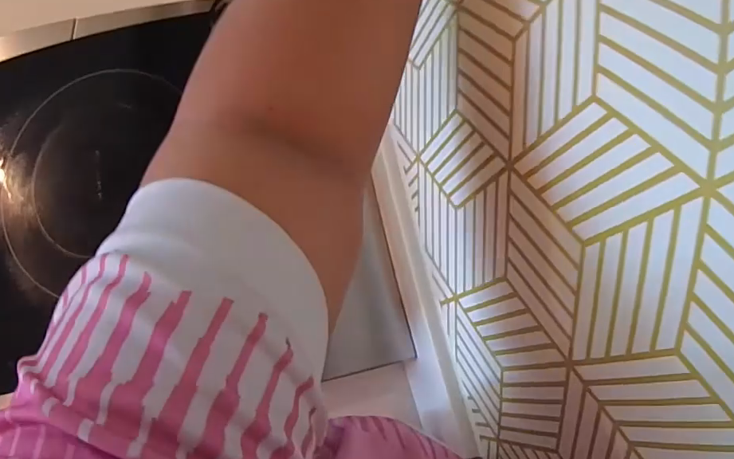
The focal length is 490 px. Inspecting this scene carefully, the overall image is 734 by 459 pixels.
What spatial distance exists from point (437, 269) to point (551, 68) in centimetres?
20.4

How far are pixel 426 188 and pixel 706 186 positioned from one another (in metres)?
0.25

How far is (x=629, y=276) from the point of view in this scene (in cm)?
18.4

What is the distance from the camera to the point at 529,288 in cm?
25.9

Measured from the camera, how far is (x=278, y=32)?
18.8 cm

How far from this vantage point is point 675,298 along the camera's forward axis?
160 millimetres

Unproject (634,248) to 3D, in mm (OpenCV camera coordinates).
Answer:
(108, 8, 179)

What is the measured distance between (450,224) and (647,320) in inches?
7.22

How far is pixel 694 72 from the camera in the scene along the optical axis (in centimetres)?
13.4

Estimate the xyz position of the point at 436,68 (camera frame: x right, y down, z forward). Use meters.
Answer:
(0.046, -0.114, 0.331)

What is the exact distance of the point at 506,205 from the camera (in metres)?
0.27

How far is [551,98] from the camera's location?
0.21 meters

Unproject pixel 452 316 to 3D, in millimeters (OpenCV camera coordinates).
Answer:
(65, 67, 368)

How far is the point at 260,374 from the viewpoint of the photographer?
0.14 meters

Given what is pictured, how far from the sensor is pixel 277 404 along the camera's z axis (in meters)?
0.14
